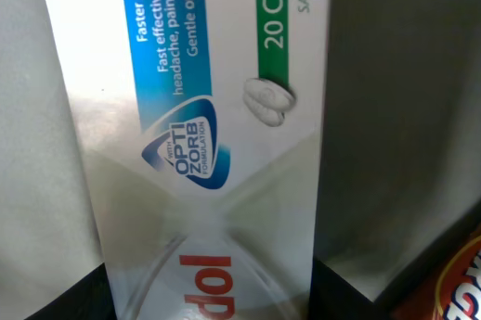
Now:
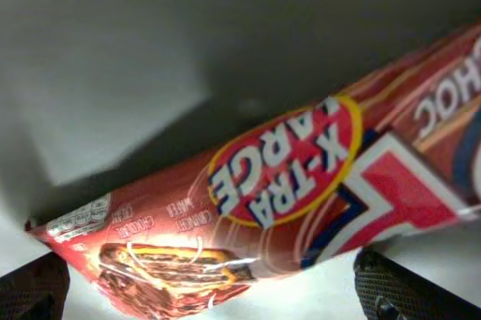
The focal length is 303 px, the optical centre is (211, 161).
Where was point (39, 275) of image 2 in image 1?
on the gripper
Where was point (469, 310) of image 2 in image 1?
on the gripper
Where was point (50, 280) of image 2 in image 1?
on the gripper
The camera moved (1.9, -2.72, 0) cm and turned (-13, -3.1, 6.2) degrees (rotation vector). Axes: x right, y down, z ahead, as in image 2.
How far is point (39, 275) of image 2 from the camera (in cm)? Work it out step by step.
Same point in image 1: it moves with the camera, so can't triangulate
Depth ~ 8.3 cm
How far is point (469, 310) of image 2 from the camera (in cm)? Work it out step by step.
Same point in image 1: it moves with the camera, so can't triangulate
Depth ~ 6.0 cm
